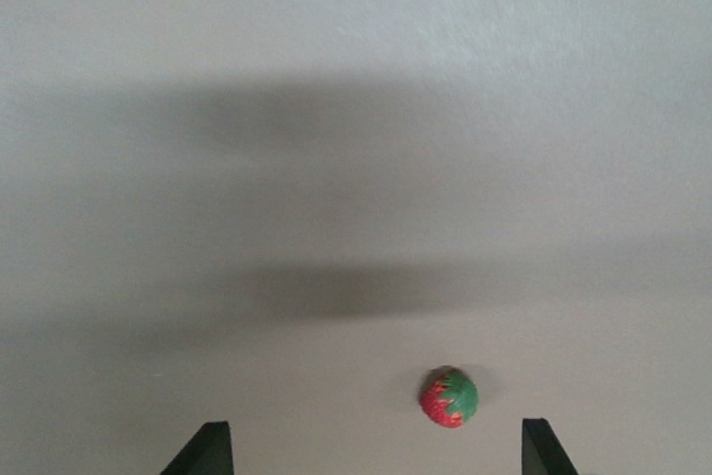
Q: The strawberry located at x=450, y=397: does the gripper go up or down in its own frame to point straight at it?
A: down
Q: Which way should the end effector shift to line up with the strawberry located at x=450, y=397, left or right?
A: right
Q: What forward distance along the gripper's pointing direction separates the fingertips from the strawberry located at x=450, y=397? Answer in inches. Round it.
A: 5in
